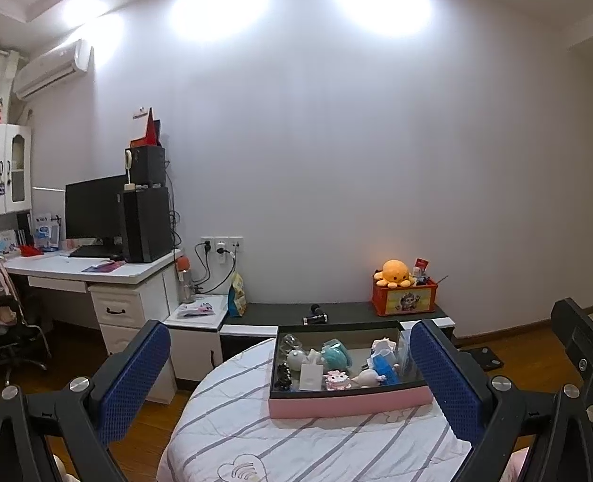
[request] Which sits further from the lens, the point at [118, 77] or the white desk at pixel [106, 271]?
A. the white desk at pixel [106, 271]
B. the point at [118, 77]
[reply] B
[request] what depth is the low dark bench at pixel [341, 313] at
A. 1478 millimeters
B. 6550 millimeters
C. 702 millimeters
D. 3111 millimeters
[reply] A
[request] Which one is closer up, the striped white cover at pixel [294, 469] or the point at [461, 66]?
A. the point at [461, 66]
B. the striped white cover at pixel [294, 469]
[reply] B
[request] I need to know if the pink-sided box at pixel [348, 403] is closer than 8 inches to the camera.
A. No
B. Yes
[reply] A
